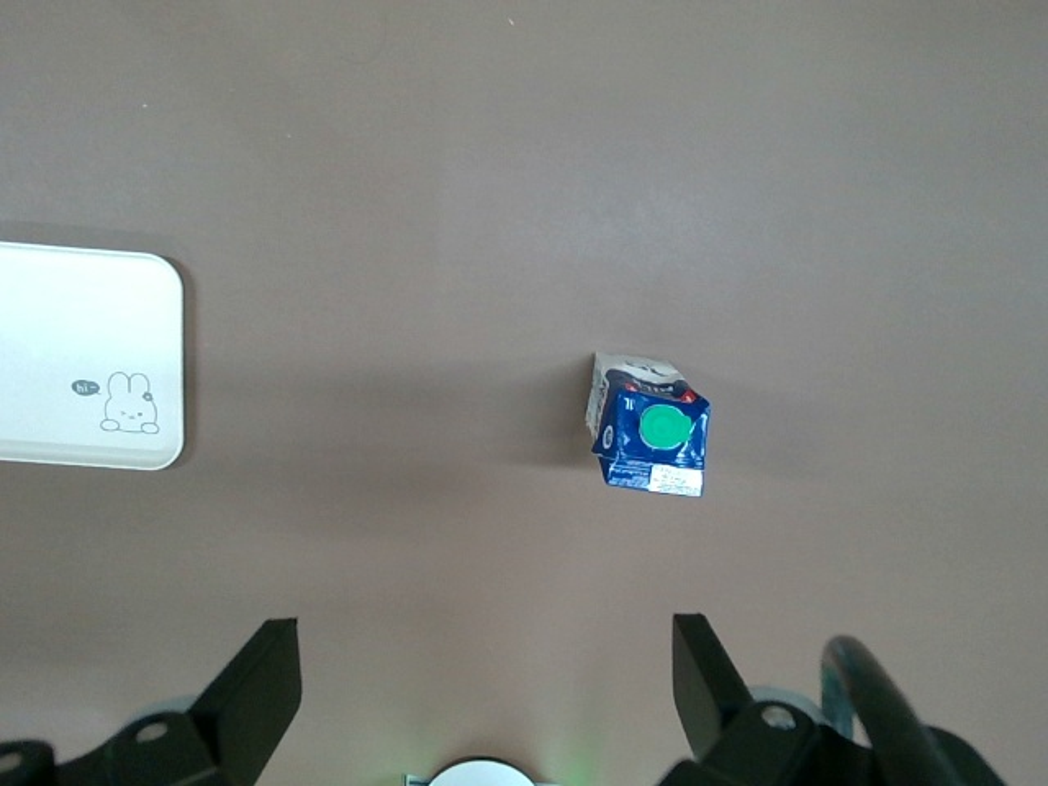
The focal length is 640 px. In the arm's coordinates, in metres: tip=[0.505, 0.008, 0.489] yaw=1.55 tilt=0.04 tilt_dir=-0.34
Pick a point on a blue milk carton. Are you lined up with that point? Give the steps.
Blue milk carton: pixel (645, 416)
Going straight down, the gripper lands at: (518, 381)
Offset right in the image ≈ 0.095 m
Offset up in the image ≈ -0.001 m
Image right, in the arm's axes = (cos(yaw), sin(yaw)) = (cos(1.55), sin(1.55)) = (0.021, 1.000)
Image up, in the arm's axes = (-sin(yaw), cos(yaw)) = (-1.000, 0.021)
Move = offset right · image right + offset up · image up = 0.095 · (0.021, 1.000) + (-0.001) · (-1.000, 0.021) = (0.003, 0.095) m
Goal = tip + move = (0.505, 0.008) + (0.003, 0.095) = (0.508, 0.103) m
Length of the move = √(0.003² + 0.095²) = 0.095 m
Lined up (within 0.02 m)? 0.095 ≥ 0.02, so no
